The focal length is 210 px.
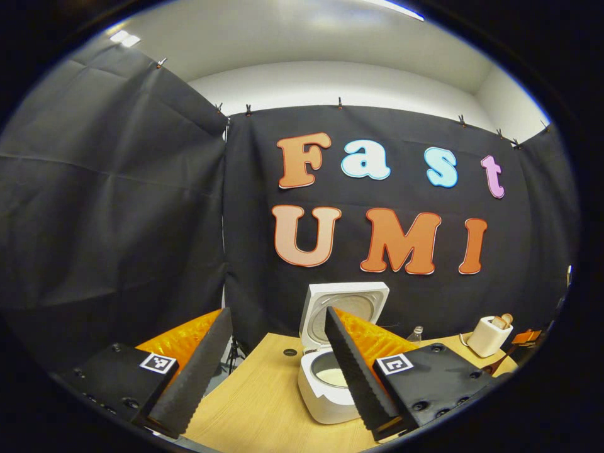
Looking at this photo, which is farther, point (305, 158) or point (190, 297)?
point (305, 158)

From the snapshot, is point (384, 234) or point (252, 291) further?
point (252, 291)

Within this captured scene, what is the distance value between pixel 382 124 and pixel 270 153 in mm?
619

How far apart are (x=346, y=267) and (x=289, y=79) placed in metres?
1.38

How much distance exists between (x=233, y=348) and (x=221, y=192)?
1069 millimetres

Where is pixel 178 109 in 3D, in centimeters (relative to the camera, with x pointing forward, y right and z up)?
(61.1, -51.2, 58.6)

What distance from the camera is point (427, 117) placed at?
77.8 cm

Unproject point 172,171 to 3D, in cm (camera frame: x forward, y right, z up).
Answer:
(63.4, -49.6, 24.7)

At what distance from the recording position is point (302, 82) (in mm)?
1011

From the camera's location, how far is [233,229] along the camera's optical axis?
100.3 centimetres

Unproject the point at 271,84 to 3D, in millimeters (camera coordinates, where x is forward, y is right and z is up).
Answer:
(1042, -168, 1105)

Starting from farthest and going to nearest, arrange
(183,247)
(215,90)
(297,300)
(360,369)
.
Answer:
(215,90), (297,300), (183,247), (360,369)

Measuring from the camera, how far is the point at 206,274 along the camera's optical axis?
0.84 metres

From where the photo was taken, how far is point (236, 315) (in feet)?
3.21

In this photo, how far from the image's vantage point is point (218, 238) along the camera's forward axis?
0.96m

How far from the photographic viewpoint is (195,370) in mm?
61

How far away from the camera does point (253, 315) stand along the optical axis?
1003 millimetres

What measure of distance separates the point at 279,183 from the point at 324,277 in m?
0.55

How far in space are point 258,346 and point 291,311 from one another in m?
0.30

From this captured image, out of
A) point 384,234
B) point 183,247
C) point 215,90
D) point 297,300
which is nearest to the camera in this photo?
point 183,247

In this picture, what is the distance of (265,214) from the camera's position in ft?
3.30

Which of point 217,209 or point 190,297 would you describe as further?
point 217,209

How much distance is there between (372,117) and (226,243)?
1.08 meters
